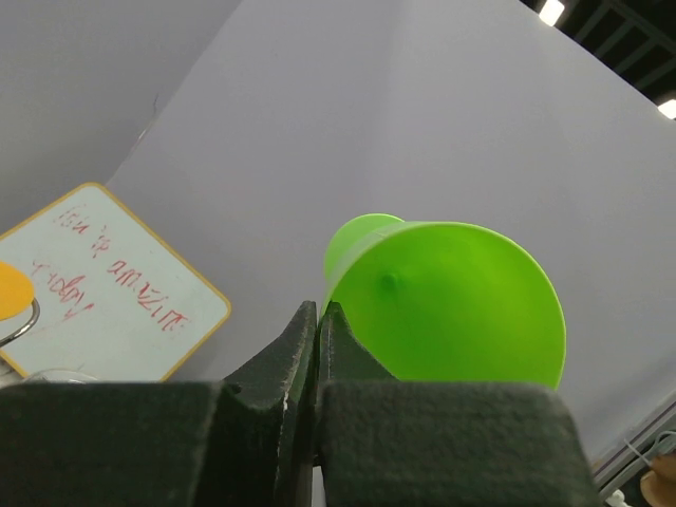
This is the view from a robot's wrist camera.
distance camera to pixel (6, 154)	25.0in
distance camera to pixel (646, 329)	26.0in
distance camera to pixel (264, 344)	31.8in
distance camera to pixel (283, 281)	31.1in
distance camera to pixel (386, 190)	28.9in
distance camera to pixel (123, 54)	26.2in
